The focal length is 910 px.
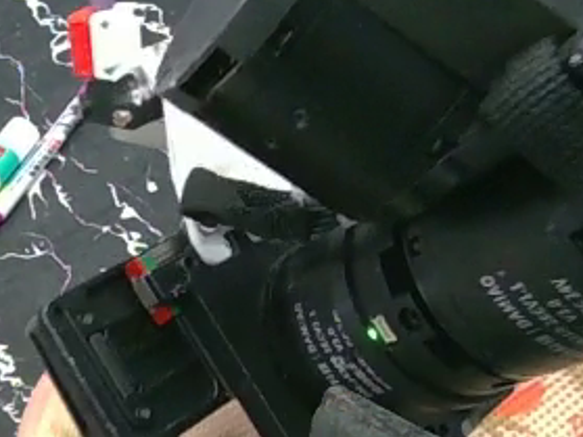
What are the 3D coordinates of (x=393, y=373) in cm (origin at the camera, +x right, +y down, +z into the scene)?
(2.3, 3.7, 22.3)

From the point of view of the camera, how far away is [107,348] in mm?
241

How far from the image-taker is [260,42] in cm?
16.2

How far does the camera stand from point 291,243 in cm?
25.7

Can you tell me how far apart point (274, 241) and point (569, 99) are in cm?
11.5

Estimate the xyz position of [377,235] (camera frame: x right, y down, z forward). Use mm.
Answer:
(18, 4, 221)

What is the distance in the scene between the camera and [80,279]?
445mm

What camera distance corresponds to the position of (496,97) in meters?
0.163

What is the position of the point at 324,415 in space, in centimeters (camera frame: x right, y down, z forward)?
(0.5, 3.1, 14.5)

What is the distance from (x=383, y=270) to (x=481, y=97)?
61mm

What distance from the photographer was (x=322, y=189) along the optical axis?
0.185 m

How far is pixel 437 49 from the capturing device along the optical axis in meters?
0.161

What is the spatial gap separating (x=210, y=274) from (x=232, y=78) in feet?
0.305

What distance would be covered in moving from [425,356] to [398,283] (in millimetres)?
18

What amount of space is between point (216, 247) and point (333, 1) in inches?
4.31

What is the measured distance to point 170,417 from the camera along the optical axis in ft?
0.800

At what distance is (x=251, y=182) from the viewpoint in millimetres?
256

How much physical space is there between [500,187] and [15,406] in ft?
0.916
